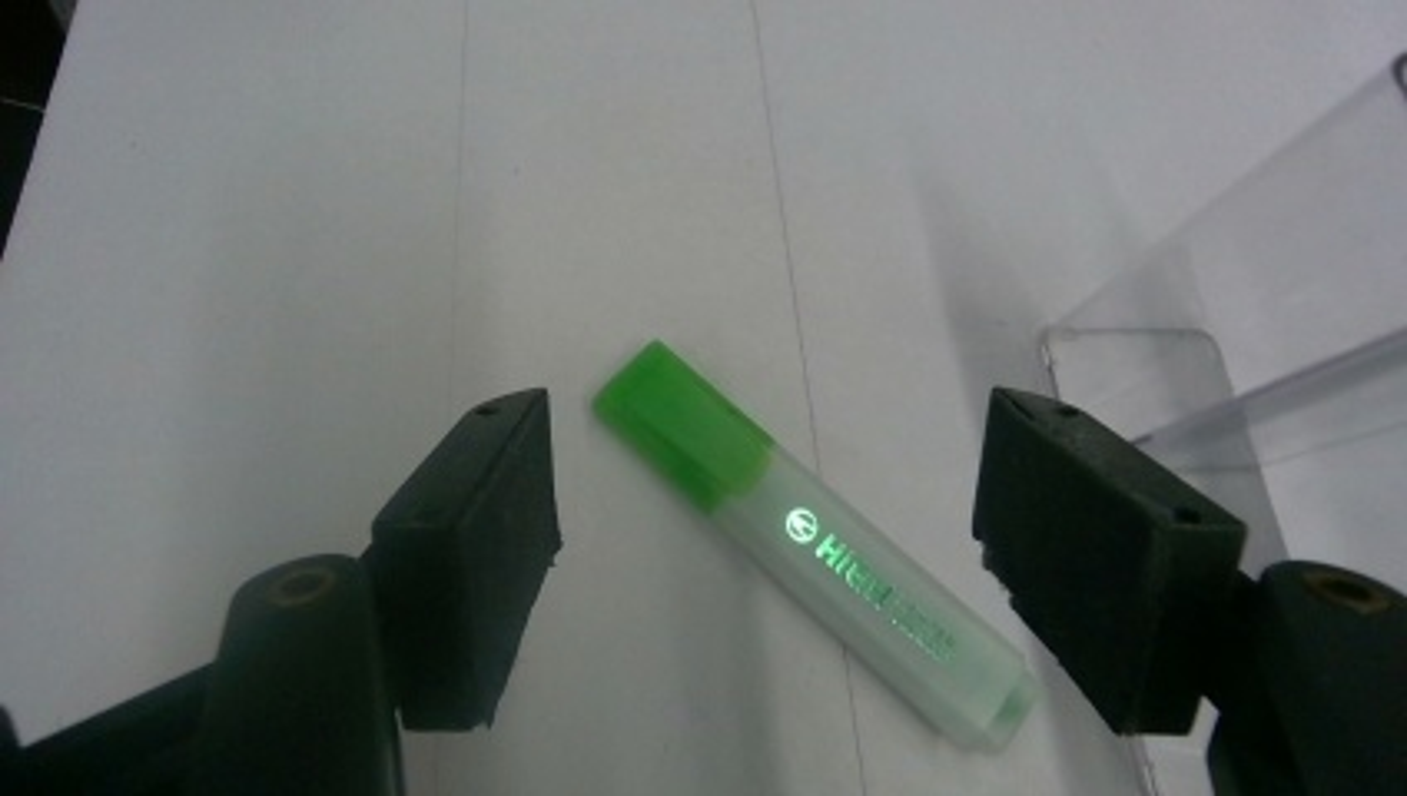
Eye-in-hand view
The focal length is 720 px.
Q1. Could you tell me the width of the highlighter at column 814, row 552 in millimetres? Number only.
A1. 23

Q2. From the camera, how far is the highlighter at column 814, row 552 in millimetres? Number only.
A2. 163

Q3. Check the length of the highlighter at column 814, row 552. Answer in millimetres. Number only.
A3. 120

